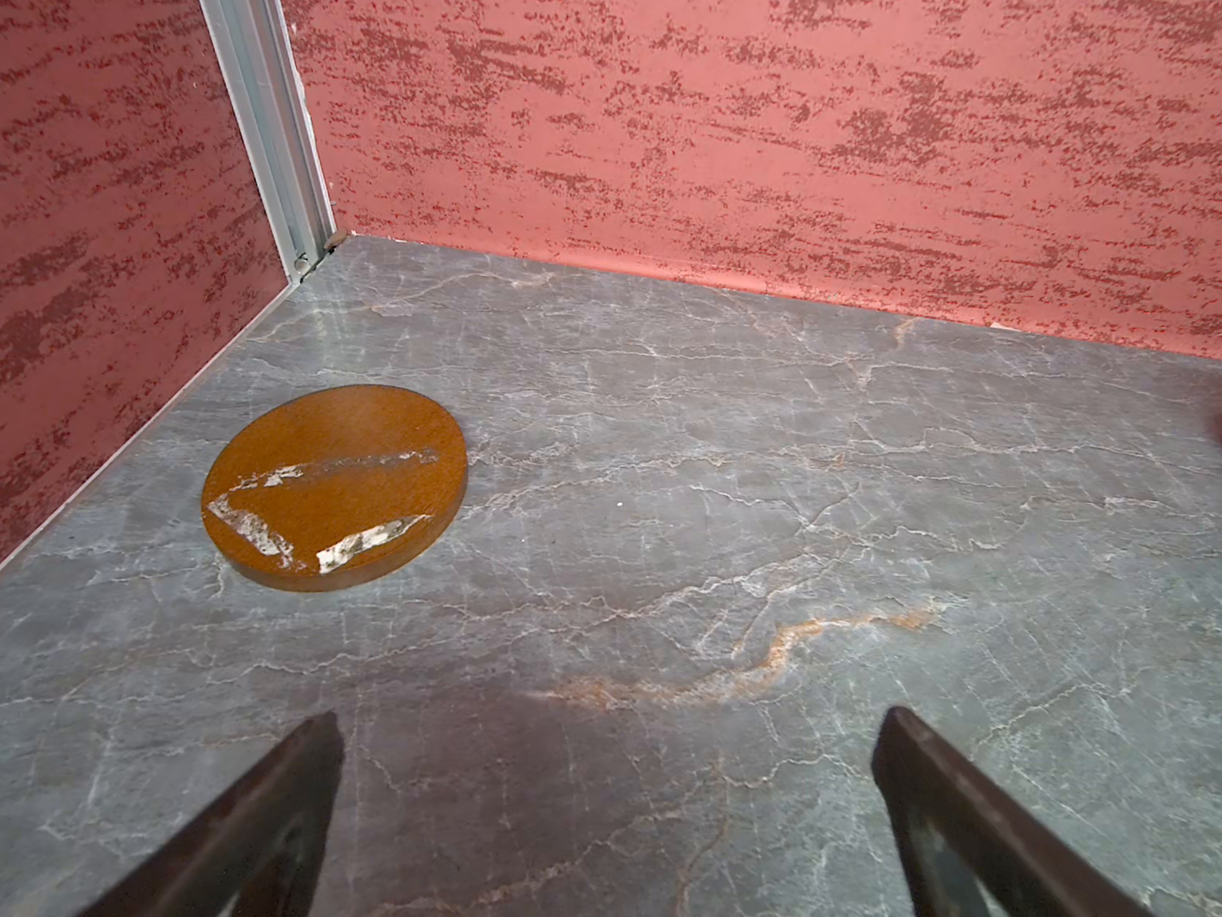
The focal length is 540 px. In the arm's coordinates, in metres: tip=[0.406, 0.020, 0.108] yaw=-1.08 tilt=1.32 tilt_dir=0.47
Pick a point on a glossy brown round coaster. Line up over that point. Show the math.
Glossy brown round coaster: at (333, 490)
Going straight down, the gripper lands at: (575, 889)
Offset right in the image ~ -0.112 m
Offset up in the image ~ 0.128 m
Image right, in the arm's axes = (cos(yaw), sin(yaw)) = (cos(-1.08), sin(-1.08)) = (0.471, -0.882)
Image up, in the arm's axes = (-sin(yaw), cos(yaw)) = (0.882, 0.471)
Move = offset right * image right + offset up * image up = -0.112 * (0.471, -0.882) + 0.128 * (0.882, 0.471) = (0.060, 0.159) m
Goal = tip + move = (0.406, 0.020) + (0.060, 0.159) = (0.466, 0.179) m
Distance to move = sqrt(0.060**2 + 0.159**2) = 0.170 m
Lined up already (within 0.02 m)? 0.170 >= 0.02, so no
